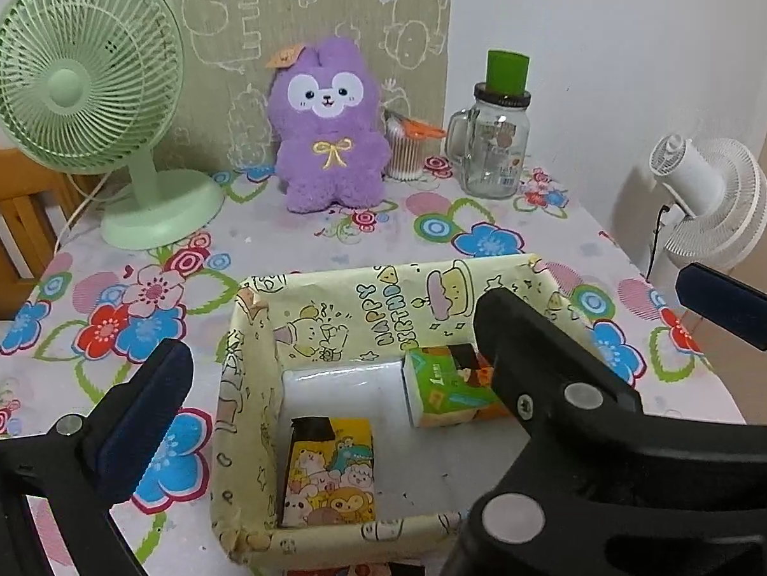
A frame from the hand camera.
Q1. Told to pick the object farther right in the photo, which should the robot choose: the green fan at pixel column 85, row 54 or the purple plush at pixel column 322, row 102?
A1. the purple plush

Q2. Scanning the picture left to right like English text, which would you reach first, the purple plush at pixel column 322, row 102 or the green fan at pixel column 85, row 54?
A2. the green fan

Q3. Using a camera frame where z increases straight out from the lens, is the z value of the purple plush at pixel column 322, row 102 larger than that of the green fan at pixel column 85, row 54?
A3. yes

